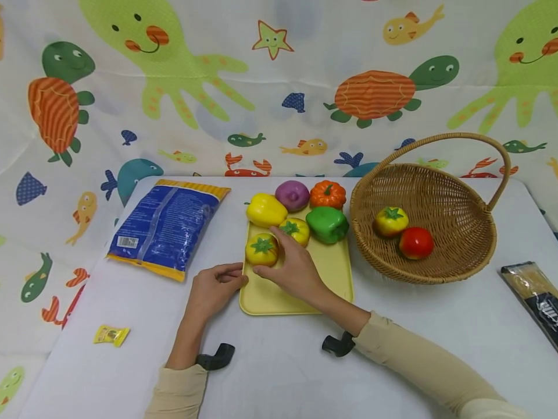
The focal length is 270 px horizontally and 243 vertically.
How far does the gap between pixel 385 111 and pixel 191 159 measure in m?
0.472

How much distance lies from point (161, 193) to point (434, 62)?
0.614 metres

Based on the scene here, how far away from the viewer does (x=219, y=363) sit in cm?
45.8

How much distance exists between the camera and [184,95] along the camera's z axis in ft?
1.774

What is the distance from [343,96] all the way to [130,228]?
51.8cm

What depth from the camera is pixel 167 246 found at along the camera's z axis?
0.590m

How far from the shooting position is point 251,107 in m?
0.552

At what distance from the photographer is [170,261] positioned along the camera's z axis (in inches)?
22.76

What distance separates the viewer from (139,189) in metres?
0.745

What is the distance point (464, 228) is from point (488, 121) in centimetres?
25.2

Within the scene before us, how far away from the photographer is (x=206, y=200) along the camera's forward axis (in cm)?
64.4

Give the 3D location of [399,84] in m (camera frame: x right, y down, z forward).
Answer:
(0.218, -0.250, 0.471)

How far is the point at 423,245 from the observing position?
50.8cm

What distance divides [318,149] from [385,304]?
392mm

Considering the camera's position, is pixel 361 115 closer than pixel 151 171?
Yes

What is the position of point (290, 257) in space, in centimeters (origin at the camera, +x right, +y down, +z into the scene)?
(2.0, 8.9, 45.1)

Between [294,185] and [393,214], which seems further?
[294,185]

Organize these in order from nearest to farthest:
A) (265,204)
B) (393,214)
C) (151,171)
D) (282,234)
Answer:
(282,234) < (393,214) < (265,204) < (151,171)

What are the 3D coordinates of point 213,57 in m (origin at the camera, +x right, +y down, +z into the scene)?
(-0.106, -0.279, 0.468)

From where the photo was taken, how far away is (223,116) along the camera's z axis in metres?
0.577

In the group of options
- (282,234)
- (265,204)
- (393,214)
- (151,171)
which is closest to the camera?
(282,234)

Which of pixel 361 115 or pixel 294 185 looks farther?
pixel 294 185

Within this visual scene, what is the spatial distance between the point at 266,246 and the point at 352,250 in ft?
0.604
